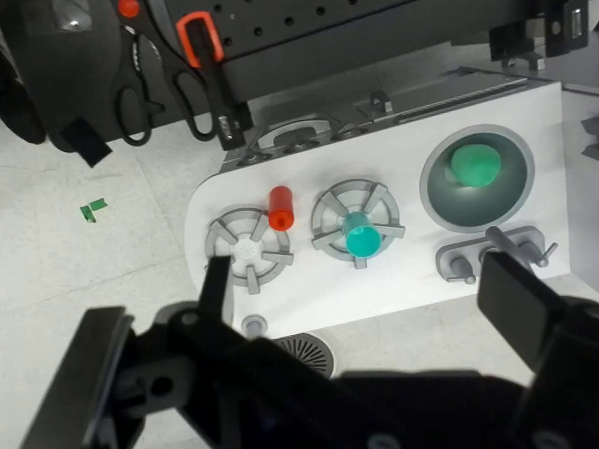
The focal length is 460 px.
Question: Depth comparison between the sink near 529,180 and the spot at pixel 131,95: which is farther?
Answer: The sink near 529,180.

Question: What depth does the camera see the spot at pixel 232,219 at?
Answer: 71.2 cm.

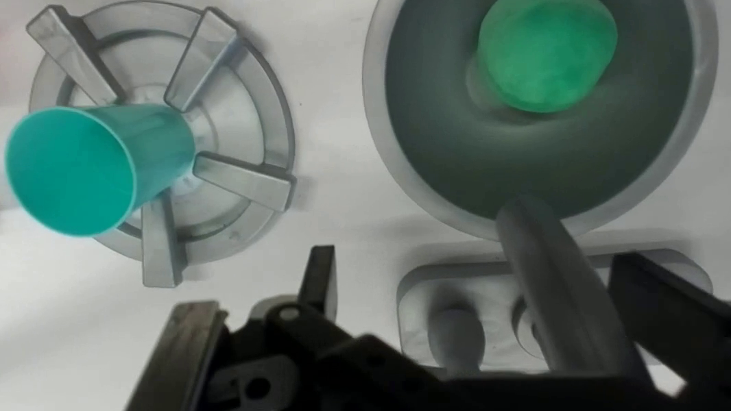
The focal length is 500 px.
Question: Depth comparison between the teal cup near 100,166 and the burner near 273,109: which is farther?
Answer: The burner.

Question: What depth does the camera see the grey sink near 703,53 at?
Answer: 24.5 cm.

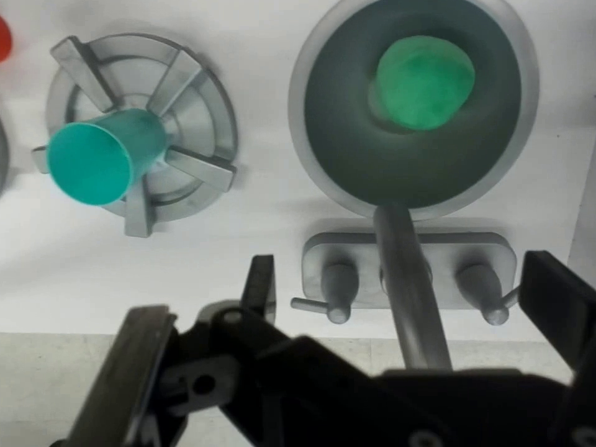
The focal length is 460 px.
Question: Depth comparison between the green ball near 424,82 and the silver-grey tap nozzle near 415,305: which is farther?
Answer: The green ball.

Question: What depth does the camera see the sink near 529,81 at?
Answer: 31.2 cm.

